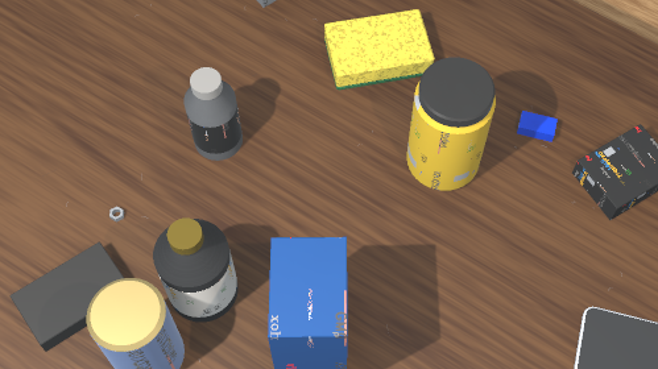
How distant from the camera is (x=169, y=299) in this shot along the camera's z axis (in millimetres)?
952

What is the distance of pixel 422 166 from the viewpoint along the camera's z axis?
98.8 centimetres

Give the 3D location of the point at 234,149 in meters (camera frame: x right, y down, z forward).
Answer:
(-0.100, -0.037, 1.034)

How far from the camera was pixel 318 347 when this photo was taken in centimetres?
80.1

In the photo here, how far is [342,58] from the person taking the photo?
1.06 metres

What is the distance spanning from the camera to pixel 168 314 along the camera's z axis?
0.85 meters

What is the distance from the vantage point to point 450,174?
38.65 inches

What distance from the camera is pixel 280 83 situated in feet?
3.56

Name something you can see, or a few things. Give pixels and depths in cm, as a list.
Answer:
- box (625,171): 99.5 cm

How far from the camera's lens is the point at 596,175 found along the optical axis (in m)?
0.99

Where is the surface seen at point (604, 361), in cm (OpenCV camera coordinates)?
(27.0, 17.4, 92.5)
